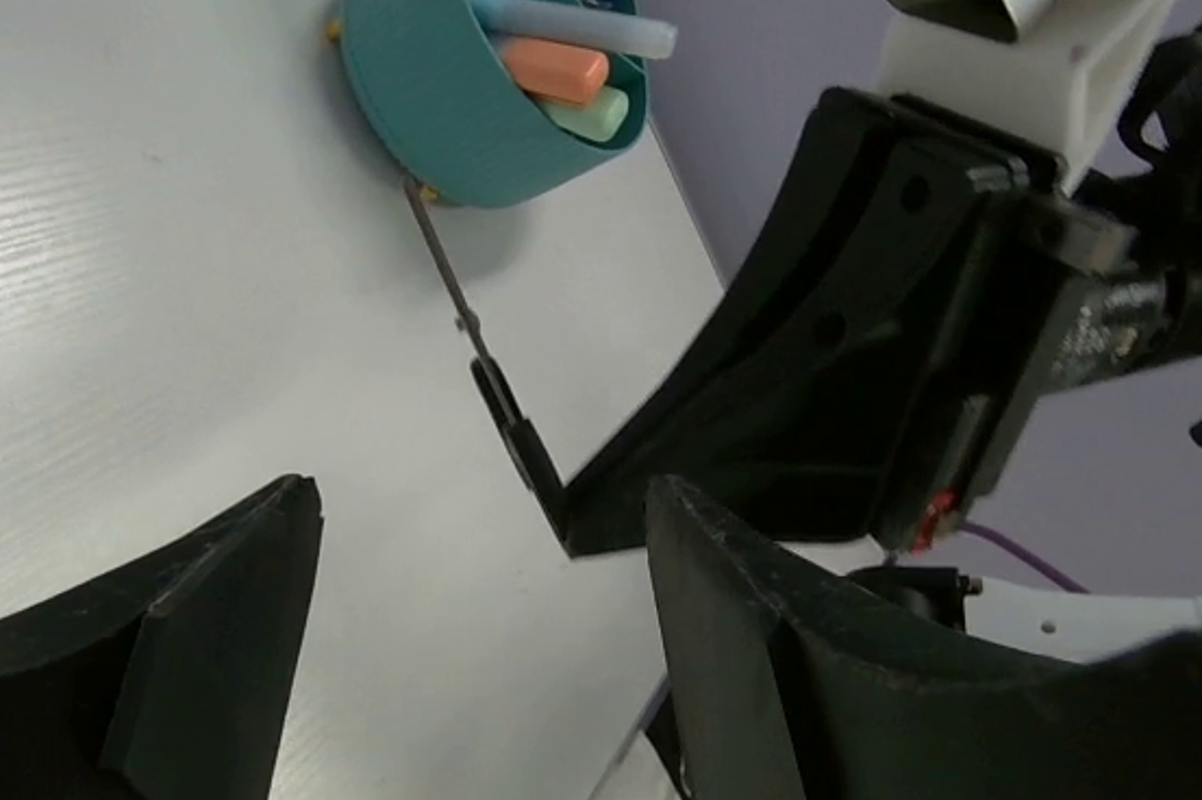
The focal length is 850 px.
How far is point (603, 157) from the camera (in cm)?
40.3
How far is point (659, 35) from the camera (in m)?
0.345
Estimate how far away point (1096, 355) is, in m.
0.211
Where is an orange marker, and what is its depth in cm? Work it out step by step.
Position in the image: (566, 75)
Opposite edges: (503, 61), (605, 82)
Apparent size = √((605 - 503)² + (82 - 61)²) = 104 px
Physical size ≈ 4.5 cm
Depth = focal length · physical size / apparent size = 850 · 4.5 / 104 = 36.8 cm
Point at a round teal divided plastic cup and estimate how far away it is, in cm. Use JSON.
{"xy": [435, 92], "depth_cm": 37.2}
